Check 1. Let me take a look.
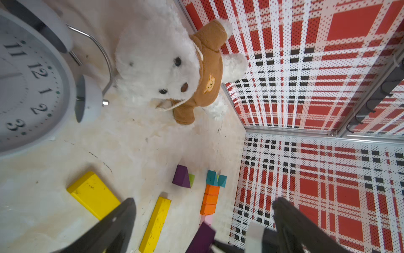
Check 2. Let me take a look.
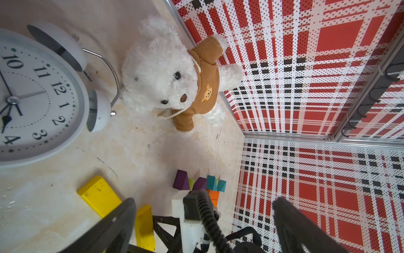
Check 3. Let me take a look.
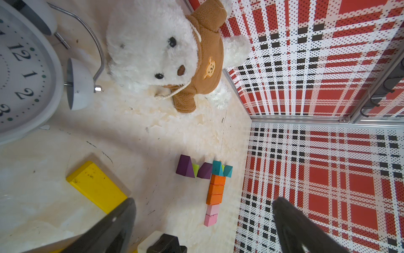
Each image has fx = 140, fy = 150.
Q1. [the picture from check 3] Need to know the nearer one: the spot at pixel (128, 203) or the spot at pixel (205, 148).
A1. That would be the spot at pixel (128, 203).

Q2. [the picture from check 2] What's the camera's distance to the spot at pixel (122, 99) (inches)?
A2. About 9.1 in from the camera.

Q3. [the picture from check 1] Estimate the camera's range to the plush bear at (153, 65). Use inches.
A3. It's roughly 7.0 in from the lens.

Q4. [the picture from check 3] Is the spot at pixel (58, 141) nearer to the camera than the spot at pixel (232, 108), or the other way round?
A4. The spot at pixel (58, 141), I think.

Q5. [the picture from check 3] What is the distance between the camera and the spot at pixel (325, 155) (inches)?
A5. 26.7 in.

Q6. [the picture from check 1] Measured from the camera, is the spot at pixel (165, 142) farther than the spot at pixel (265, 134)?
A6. No.

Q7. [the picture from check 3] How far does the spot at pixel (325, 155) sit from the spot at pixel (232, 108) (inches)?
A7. About 20.1 in apart.

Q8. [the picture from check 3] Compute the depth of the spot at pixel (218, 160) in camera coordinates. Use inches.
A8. 20.0 in, roughly.

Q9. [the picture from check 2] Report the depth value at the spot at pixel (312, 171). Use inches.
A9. Roughly 28.4 in.

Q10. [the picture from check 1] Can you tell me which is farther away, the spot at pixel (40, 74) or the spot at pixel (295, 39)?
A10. Farther: the spot at pixel (295, 39)

